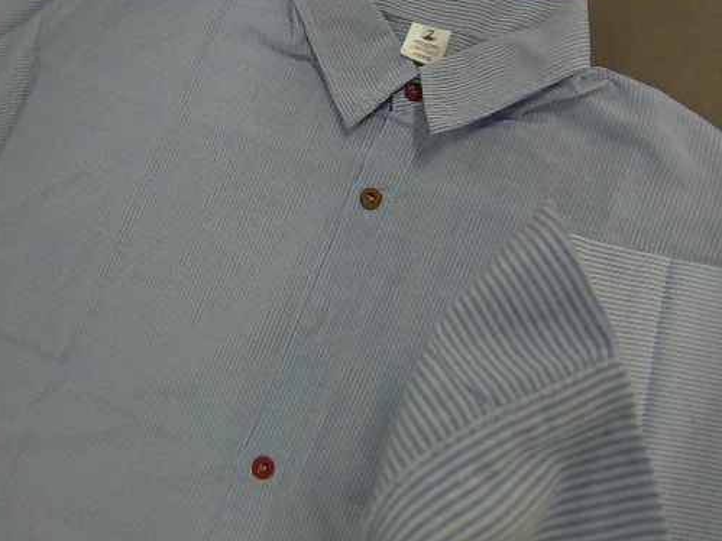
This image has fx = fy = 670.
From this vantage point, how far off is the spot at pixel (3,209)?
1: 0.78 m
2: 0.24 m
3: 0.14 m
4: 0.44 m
4
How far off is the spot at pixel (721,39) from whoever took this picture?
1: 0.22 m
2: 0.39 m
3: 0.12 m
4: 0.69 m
2
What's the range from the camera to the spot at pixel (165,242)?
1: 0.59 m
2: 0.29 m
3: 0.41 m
3
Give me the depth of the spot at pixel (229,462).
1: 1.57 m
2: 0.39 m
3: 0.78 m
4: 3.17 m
2
